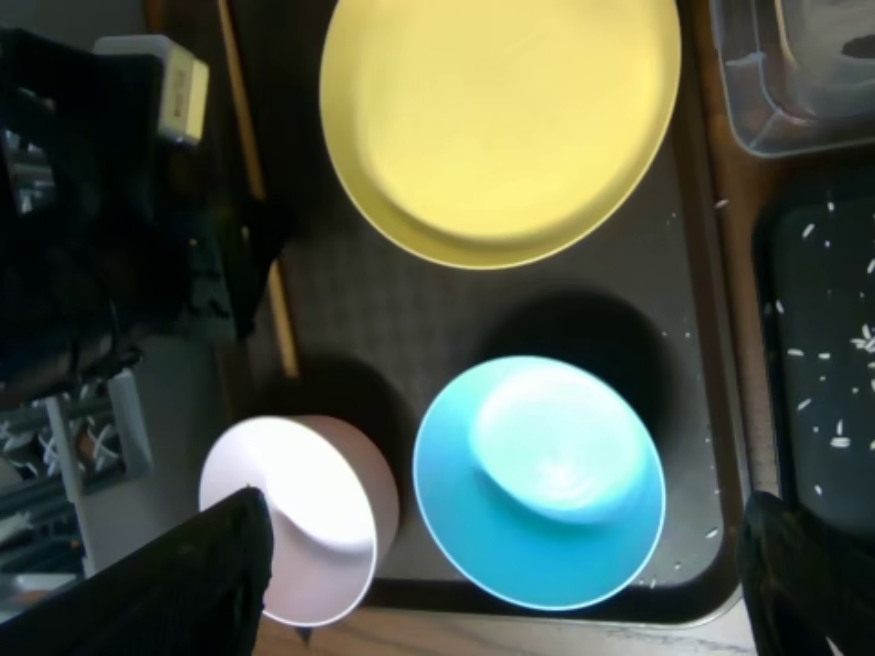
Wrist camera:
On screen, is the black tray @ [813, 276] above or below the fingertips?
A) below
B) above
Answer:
B)
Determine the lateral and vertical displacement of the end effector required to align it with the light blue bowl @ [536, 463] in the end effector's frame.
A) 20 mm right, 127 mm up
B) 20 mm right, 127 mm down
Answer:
B)
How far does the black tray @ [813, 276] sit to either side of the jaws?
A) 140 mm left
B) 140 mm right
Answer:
B)
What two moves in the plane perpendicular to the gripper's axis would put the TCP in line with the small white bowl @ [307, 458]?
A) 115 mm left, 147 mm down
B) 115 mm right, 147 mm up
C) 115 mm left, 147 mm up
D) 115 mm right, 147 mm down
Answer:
A)
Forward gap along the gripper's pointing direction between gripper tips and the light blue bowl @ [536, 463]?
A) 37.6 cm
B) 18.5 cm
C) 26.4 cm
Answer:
B)
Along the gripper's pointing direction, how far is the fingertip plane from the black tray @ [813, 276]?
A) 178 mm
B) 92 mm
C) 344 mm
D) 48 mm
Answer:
A)
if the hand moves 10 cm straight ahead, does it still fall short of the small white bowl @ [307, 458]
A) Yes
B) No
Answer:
A)
